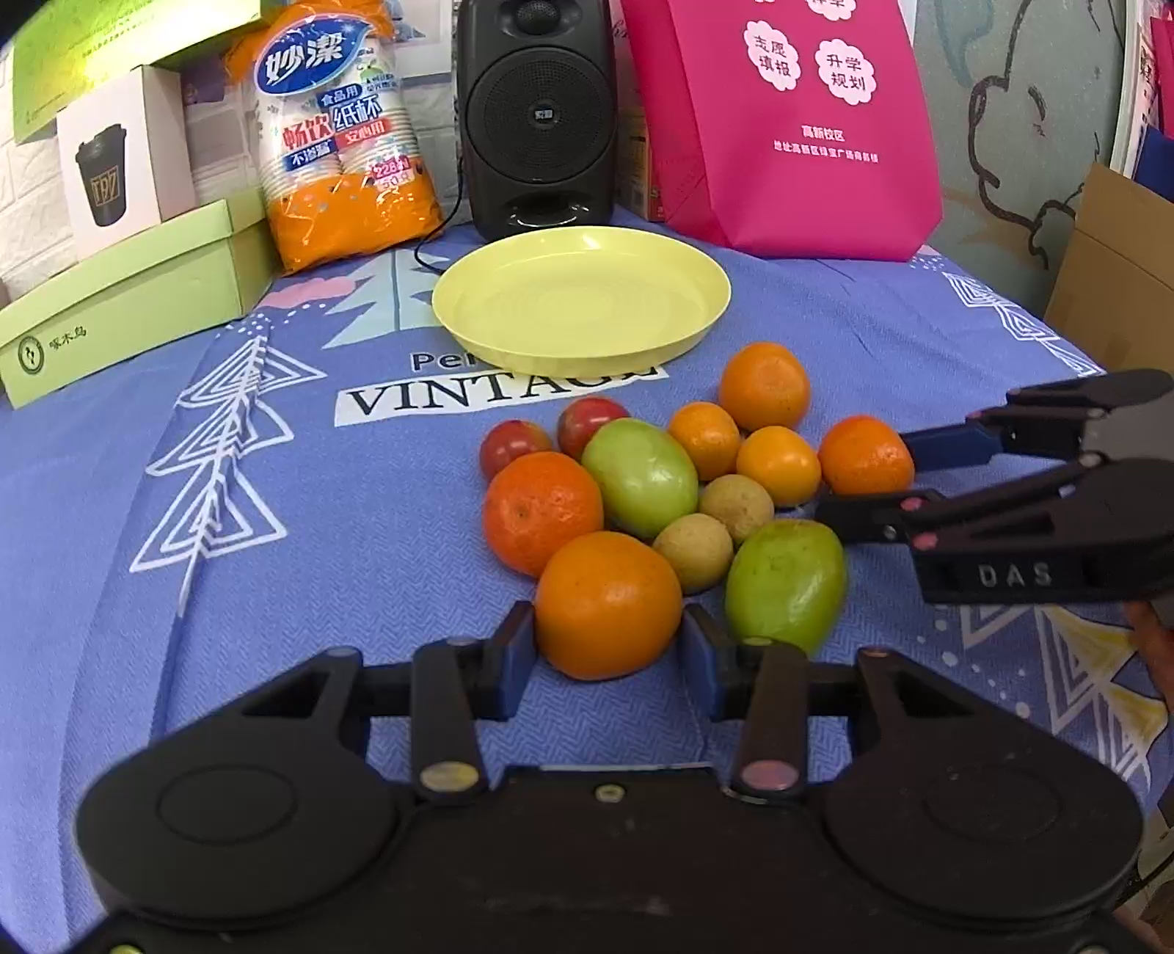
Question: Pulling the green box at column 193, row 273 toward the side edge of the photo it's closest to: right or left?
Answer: left

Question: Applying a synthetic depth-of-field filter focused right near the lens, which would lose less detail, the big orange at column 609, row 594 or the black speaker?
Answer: the big orange

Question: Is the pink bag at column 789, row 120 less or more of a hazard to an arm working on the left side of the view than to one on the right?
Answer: less

